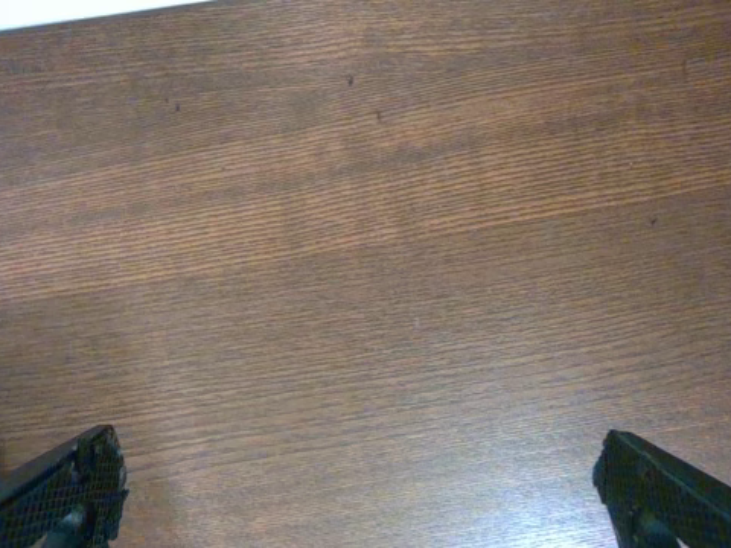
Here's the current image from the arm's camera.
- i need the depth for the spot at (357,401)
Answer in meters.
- about 0.264 meters
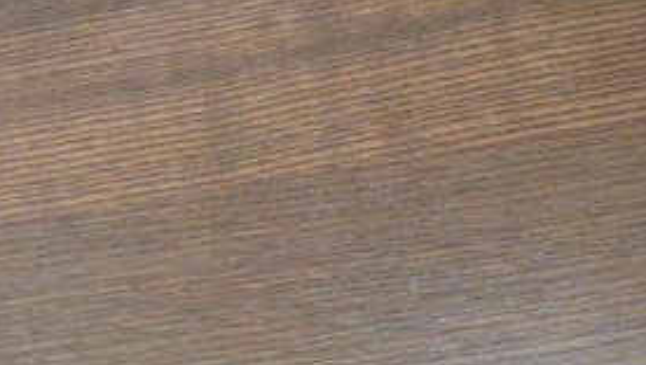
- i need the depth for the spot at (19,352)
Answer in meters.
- about 0.262 meters
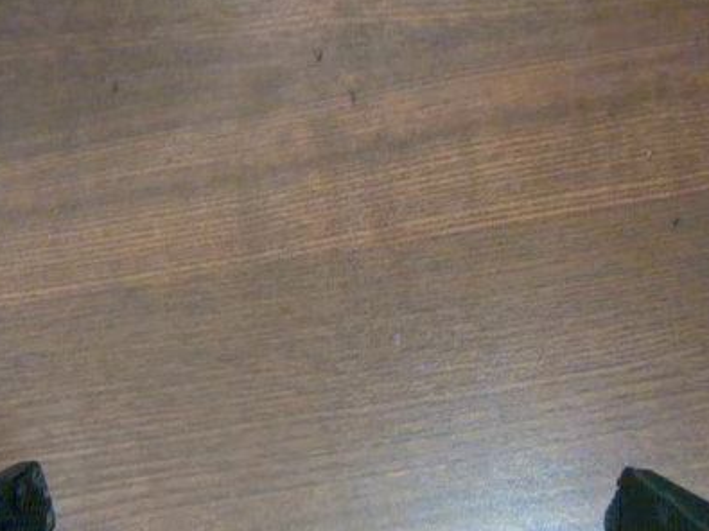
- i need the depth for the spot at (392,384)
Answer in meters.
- about 0.266 meters
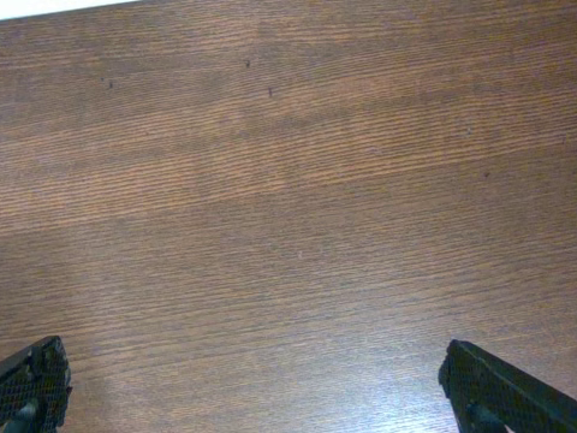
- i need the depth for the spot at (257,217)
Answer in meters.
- about 0.267 meters
